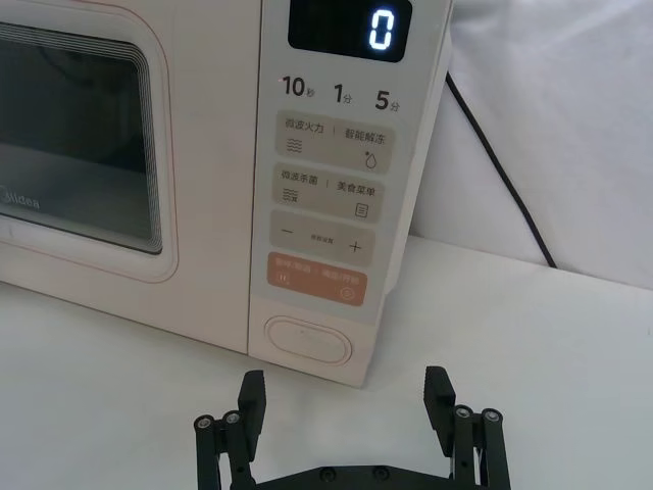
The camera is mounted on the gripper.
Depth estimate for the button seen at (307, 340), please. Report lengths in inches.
about 10.0in
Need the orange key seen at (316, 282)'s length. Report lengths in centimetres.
about 5.9cm
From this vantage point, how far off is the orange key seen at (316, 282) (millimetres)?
about 234mm
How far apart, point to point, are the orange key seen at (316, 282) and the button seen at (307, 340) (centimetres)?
about 4.4cm
